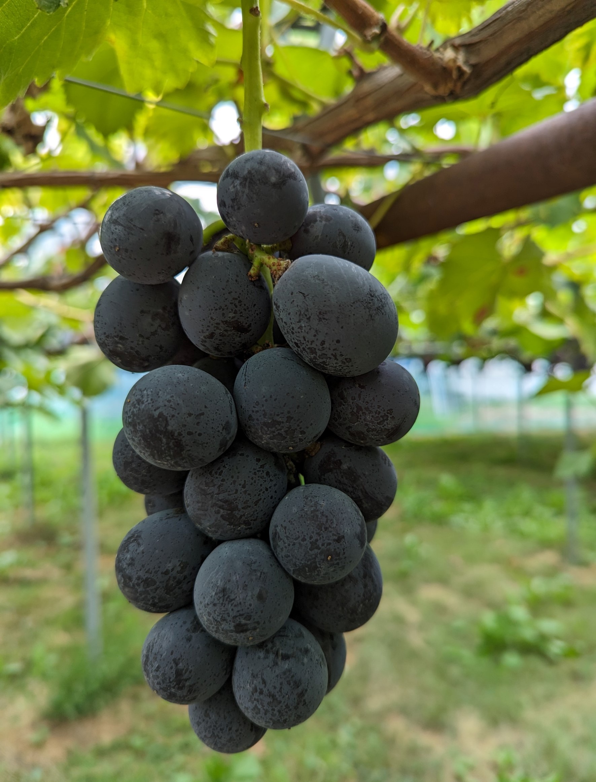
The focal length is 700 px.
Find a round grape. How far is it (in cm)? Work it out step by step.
Position in the image: (336, 314)
Opposite edges: (285, 272), (384, 358)
Apparent size = sqrt((384 - 285)^2 + (358 - 272)^2) = 131 px
Actual size ≈ 3.5 cm
Distance from the camera = focal length * actual size / apparent size = 700 * 3.5 / 131 = 18.7 cm
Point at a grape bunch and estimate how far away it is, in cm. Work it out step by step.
Position in the image: (249, 441)
Opposite edges: (245, 155), (254, 741)
Apparent size = sqrt((254 - 245)^2 + (741 - 155)^2) = 586 px
Actual size ≈ 16.8 cm
Distance from the camera = focal length * actual size / apparent size = 700 * 16.8 / 586 = 20.1 cm
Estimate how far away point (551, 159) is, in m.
0.275
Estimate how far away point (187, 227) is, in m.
0.198
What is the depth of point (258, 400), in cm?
19.5
